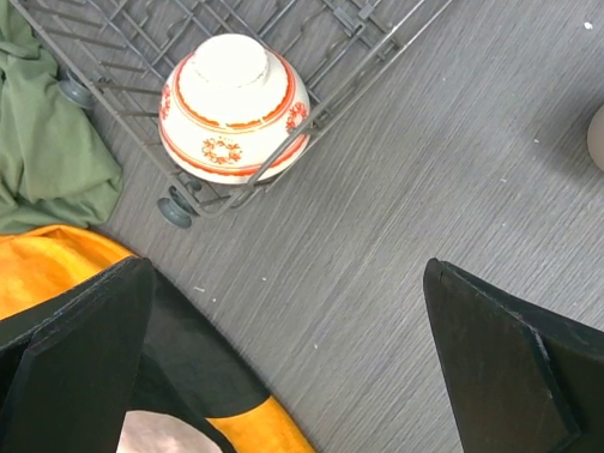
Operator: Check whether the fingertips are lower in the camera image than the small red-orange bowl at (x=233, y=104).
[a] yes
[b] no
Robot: a
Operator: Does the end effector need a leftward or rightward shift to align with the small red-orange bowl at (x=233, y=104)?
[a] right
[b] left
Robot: b
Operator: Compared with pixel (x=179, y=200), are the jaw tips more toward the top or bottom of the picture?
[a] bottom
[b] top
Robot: a
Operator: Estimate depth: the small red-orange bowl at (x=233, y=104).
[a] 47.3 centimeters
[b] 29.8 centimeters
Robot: b
